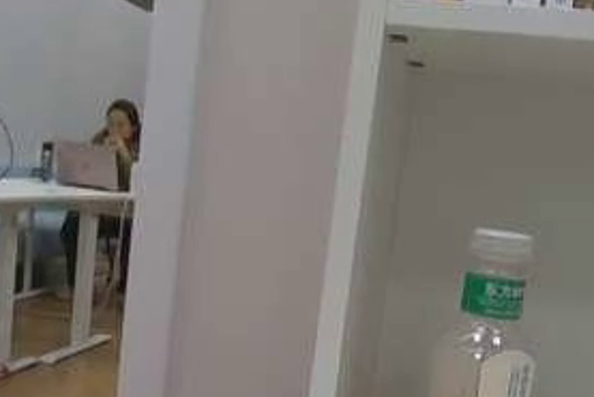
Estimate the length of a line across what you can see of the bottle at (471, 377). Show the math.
Real span ≈ 6.5 cm
Edges: (433, 370), (530, 388)
Span in the image = √((530 - 433)² + (388 - 370)²) = 99 px
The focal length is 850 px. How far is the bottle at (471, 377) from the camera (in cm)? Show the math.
Distance = focal length · real span / span in the image = 850 · 6.5 / 99 = 55.8 cm
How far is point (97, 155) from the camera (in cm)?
435.2
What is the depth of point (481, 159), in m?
0.76
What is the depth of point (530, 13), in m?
0.52
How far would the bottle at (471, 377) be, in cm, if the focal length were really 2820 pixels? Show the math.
Distance = focal length · real span / span in the image = 2820 · 6.5 / 99 = 185.2 cm
